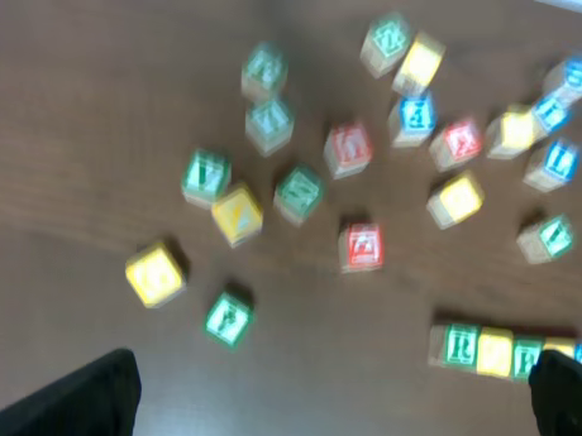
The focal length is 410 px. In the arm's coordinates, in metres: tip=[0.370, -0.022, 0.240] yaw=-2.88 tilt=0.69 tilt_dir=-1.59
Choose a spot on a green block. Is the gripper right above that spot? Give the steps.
Green block: pixel (229, 320)
Spot straight below the gripper: (263, 329)
Offset right in the image: about -0.027 m
Offset up in the image: about 0.008 m
Image right, in the arm's axes = (cos(yaw), sin(yaw)) = (cos(-2.88), sin(-2.88)) = (-0.966, -0.259)
Image up, in the arm's axes = (-sin(yaw), cos(yaw)) = (0.259, -0.966)
Move = offset right * image right + offset up * image up = -0.027 * (-0.966, -0.259) + 0.008 * (0.259, -0.966) = (0.028, -0.001) m
Goal = tip + move = (0.370, -0.022) + (0.028, -0.001) = (0.398, -0.023) m
Length of the move = sqrt(0.028^2 + (-0.001)^2) = 0.028 m
Lined up (within 0.02 m)? 0.028 >= 0.02, so no
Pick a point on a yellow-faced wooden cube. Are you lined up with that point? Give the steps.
Yellow-faced wooden cube: pixel (234, 210)
Spot straight below the gripper: (263, 329)
Offset right in the image: about -0.027 m
Offset up in the image: about 0.092 m
Image right, in the arm's axes = (cos(yaw), sin(yaw)) = (cos(-2.88), sin(-2.88)) = (-0.966, -0.259)
Image up, in the arm's axes = (-sin(yaw), cos(yaw)) = (0.259, -0.966)
Move = offset right * image right + offset up * image up = -0.027 * (-0.966, -0.259) + 0.092 * (0.259, -0.966) = (0.050, -0.082) m
Goal = tip + move = (0.370, -0.022) + (0.050, -0.082) = (0.420, -0.104) m
Length of the move = sqrt(0.050^2 + (-0.082)^2) = 0.096 m
Lined up (within 0.02 m)? 0.096 >= 0.02, so no
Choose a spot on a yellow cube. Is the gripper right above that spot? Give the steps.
Yellow cube: pixel (156, 278)
Spot straight below the gripper: (263, 329)
Offset right in the image: about -0.080 m
Offset up in the image: about 0.037 m
Image right, in the arm's axes = (cos(yaw), sin(yaw)) = (cos(-2.88), sin(-2.88)) = (-0.966, -0.259)
Image up, in the arm's axes = (-sin(yaw), cos(yaw)) = (0.259, -0.966)
Move = offset right * image right + offset up * image up = -0.080 * (-0.966, -0.259) + 0.037 * (0.259, -0.966) = (0.087, -0.015) m
Goal = tip + move = (0.370, -0.022) + (0.087, -0.015) = (0.457, -0.037) m
Length of the move = sqrt(0.087^2 + (-0.015)^2) = 0.088 m
Lined up (within 0.02 m)? 0.088 >= 0.02, so no
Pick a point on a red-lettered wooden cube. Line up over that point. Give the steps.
Red-lettered wooden cube: pixel (457, 143)
Spot straight below the gripper: (263, 329)
Offset right in the image: about 0.166 m
Offset up in the image: about 0.165 m
Image right, in the arm's axes = (cos(yaw), sin(yaw)) = (cos(-2.88), sin(-2.88)) = (-0.966, -0.259)
Image up, in the arm's axes = (-sin(yaw), cos(yaw)) = (0.259, -0.966)
Move = offset right * image right + offset up * image up = 0.166 * (-0.966, -0.259) + 0.165 * (0.259, -0.966) = (-0.118, -0.202) m
Goal = tip + move = (0.370, -0.022) + (-0.118, -0.202) = (0.252, -0.224) m
Length of the move = sqrt((-0.118)^2 + (-0.202)^2) = 0.234 m
Lined up already (within 0.02 m)? 0.234 >= 0.02, so no
